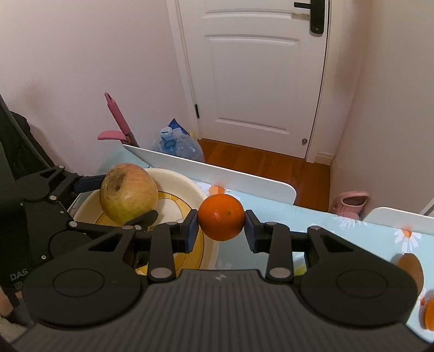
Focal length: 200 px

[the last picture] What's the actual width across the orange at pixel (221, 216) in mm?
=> 30
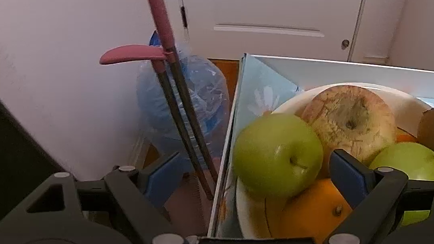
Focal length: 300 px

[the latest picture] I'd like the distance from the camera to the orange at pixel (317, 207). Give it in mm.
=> 161
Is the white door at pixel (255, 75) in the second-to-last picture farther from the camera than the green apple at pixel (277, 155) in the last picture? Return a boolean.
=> True
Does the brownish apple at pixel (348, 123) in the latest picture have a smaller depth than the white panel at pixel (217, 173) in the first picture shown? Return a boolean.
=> True
